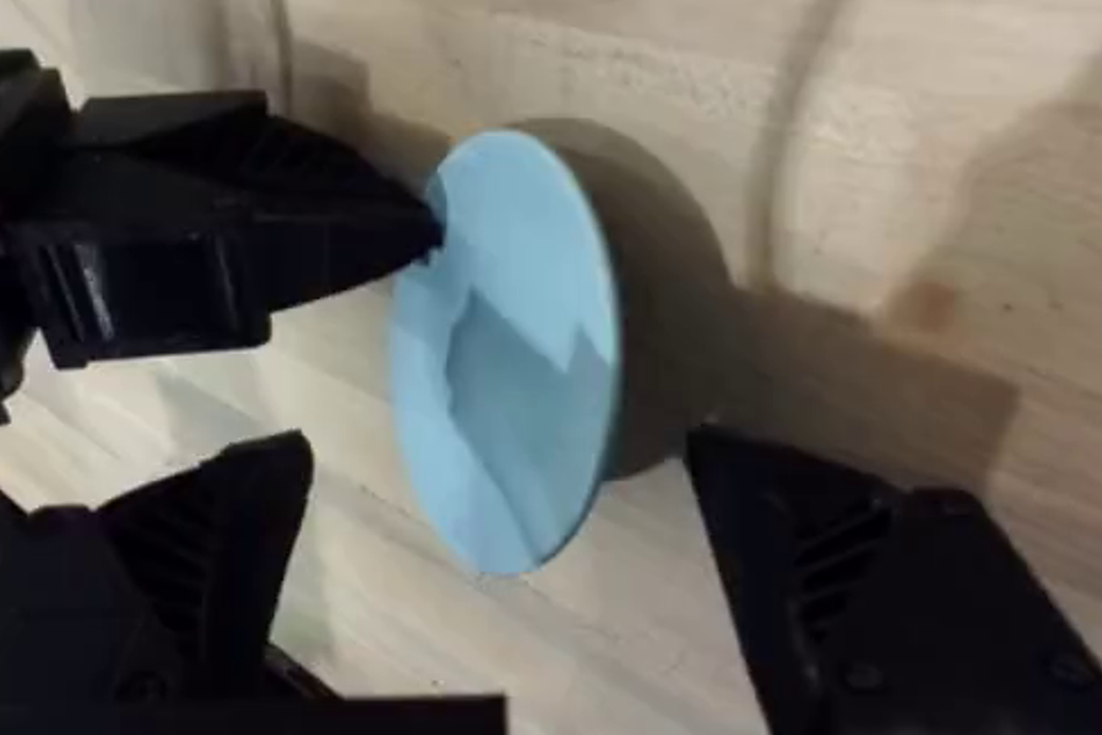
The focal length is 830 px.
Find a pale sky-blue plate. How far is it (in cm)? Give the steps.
Location: (506, 311)
Endpoints: (505, 132), (505, 572)
Apparent span = 572 - 132 = 440 px
True span: about 11.0 cm
Depth = focal length * true span / apparent span = 830 * 11.0 / 440 = 20.8 cm
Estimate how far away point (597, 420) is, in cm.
17.7
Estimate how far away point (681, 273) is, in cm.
20.7
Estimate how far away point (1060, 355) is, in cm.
16.3
